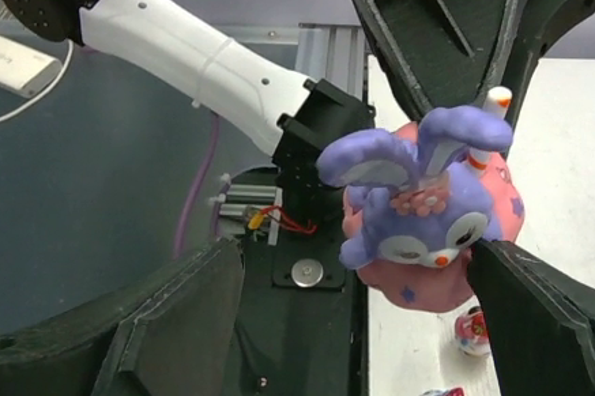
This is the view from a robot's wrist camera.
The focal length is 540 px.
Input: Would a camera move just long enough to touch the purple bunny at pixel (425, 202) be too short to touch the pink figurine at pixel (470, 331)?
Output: Yes
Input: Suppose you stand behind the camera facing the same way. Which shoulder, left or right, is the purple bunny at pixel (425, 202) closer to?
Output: Right
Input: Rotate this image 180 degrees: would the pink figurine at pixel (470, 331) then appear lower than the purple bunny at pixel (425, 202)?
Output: No
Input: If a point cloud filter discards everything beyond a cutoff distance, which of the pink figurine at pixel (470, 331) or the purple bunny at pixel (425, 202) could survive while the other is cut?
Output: The purple bunny
